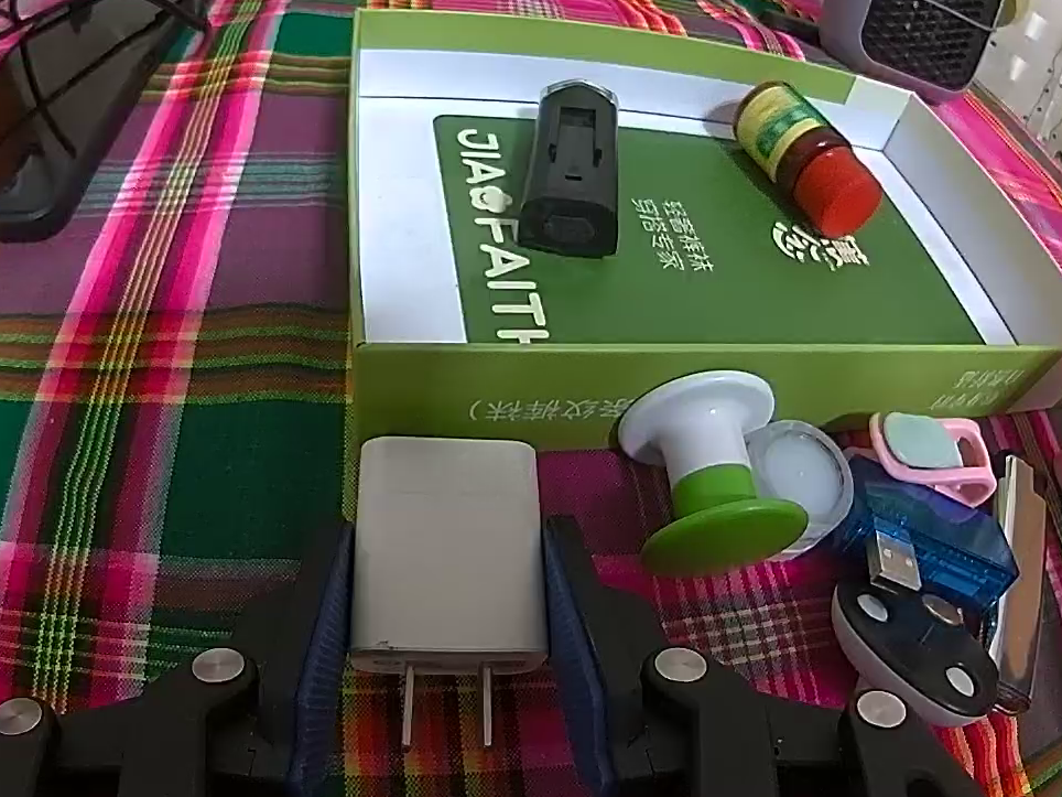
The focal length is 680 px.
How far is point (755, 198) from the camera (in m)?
0.21
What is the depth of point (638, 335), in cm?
16.5
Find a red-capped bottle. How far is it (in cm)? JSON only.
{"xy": [806, 159], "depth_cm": 18.8}
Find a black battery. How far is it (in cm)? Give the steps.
Pixel: (572, 164)
Edge pixels: (529, 166), (618, 171)
Apparent span = sqrt((618 - 529)^2 + (171 - 166)^2) = 89 px
Real span: about 2.4 cm
Depth = focal length * real span / apparent span = 680 * 2.4 / 89 = 18.3 cm
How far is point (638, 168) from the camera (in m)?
0.21
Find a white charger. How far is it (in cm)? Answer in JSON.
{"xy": [448, 561], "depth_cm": 10.9}
